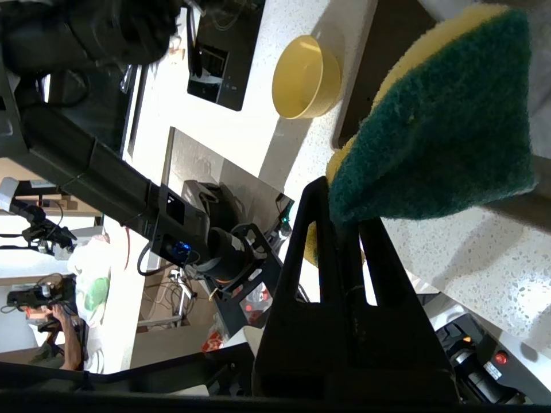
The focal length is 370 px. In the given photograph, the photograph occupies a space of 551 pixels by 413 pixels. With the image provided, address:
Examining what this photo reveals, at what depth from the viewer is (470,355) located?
3.112 feet

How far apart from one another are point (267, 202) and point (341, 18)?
63.63 inches

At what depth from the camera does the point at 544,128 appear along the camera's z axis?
0.475 metres

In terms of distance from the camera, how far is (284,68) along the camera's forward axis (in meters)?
0.617

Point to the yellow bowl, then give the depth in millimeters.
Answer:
(303, 77), 619 millimeters

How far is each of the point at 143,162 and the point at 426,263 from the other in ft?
3.687

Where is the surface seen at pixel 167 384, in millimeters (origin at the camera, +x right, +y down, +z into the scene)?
(-91, 150, 315)

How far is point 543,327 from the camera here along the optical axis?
302 millimetres

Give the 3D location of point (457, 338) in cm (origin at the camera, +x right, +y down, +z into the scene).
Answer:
(50.4, 36.5, 98.1)

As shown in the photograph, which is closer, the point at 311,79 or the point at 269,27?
the point at 311,79

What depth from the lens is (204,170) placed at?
2.820 metres

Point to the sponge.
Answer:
[441, 127]

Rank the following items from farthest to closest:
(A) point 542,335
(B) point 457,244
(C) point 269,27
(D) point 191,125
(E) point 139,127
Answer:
(E) point 139,127, (D) point 191,125, (C) point 269,27, (B) point 457,244, (A) point 542,335

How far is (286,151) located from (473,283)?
0.381 metres

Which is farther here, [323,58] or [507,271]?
[323,58]

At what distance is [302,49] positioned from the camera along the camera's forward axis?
1.958 ft

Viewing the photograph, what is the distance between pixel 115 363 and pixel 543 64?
1621mm

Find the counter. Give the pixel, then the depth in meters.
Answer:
(534,287), 0.310 meters

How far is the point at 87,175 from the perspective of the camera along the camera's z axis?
454 mm

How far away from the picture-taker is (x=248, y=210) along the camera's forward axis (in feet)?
7.448
